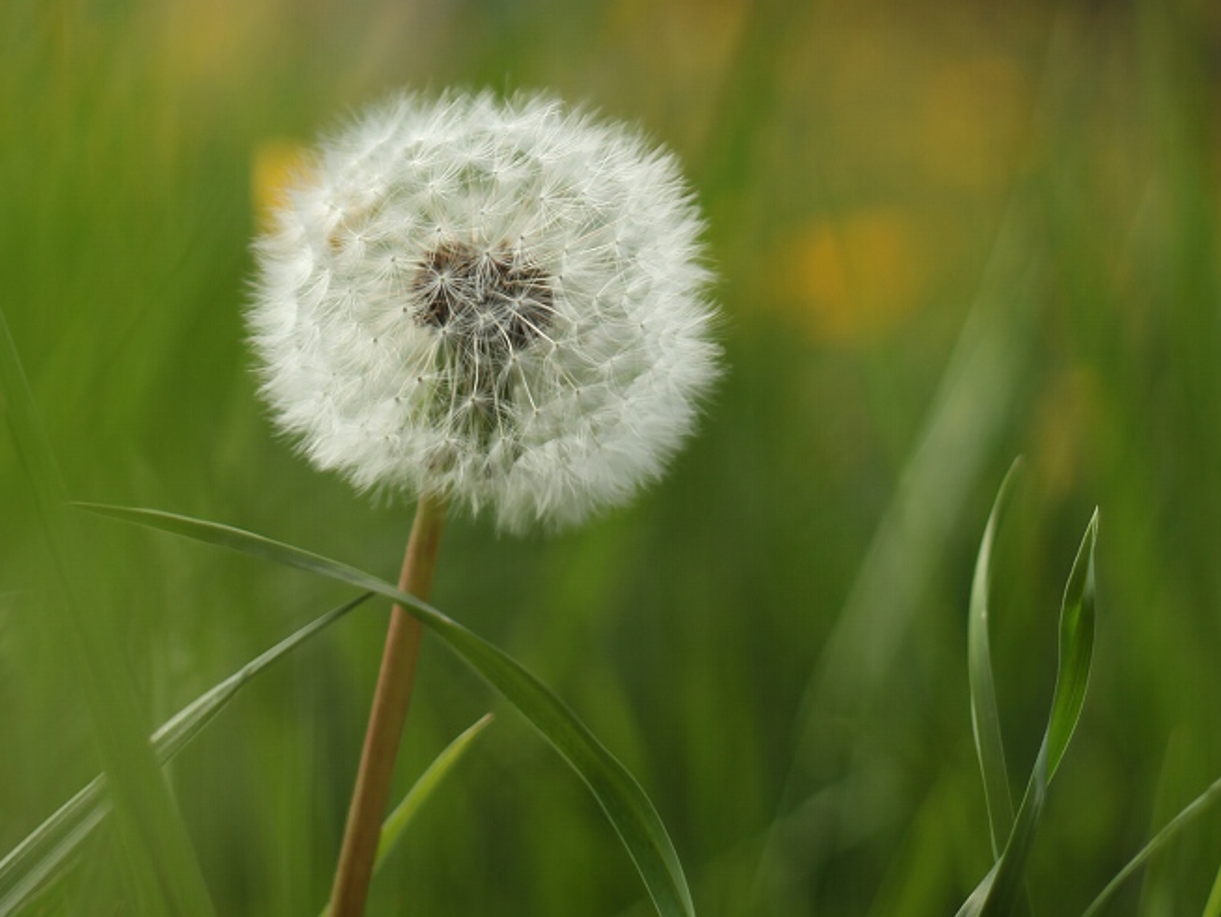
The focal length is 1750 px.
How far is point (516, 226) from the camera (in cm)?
17.4
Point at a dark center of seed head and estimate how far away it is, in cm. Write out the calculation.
Location: (482, 297)
Endpoints: (411, 282), (551, 316)
Size in pixels = √((551 - 411)² + (316 - 282)²) = 144 px
Real size ≈ 1.4 cm
Distance from the camera = focal length × real size / size in pixels = 1750 × 1.4 / 144 = 17.0 cm
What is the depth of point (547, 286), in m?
0.169
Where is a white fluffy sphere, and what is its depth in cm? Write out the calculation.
Location: (488, 307)
Endpoints: (260, 262), (715, 352)
Size in pixels = √((715 - 260)² + (352 - 262)²) = 464 px
Real size ≈ 4.6 cm
Distance from the camera = focal length × real size / size in pixels = 1750 × 4.6 / 464 = 17.3 cm
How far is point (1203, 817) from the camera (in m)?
0.197
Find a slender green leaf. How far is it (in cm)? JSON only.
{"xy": [1149, 854], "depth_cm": 15.4}
